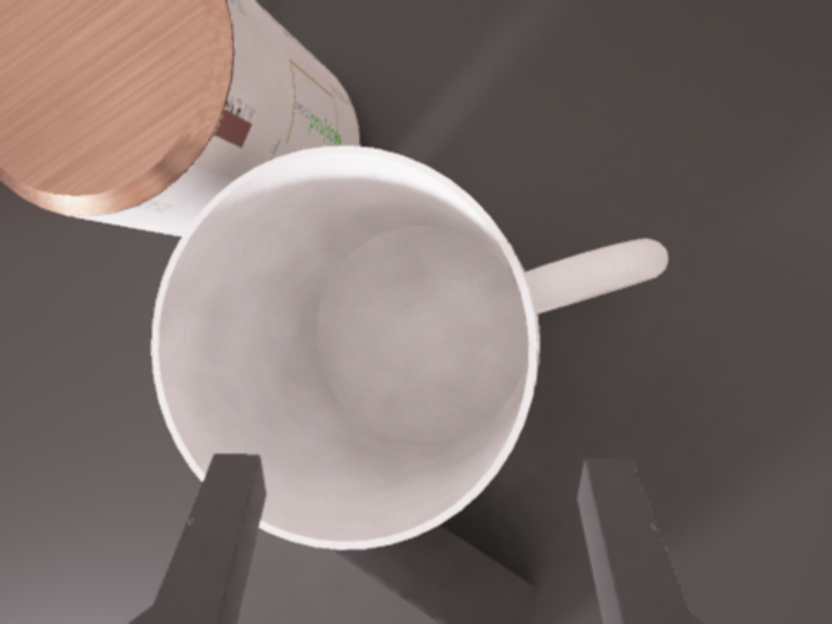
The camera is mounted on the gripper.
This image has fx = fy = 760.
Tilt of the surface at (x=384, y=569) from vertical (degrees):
1
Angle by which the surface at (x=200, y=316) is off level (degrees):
88
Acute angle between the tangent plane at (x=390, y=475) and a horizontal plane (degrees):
86
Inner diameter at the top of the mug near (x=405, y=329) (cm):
8.9
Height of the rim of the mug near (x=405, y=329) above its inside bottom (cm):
9.5
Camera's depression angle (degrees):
78
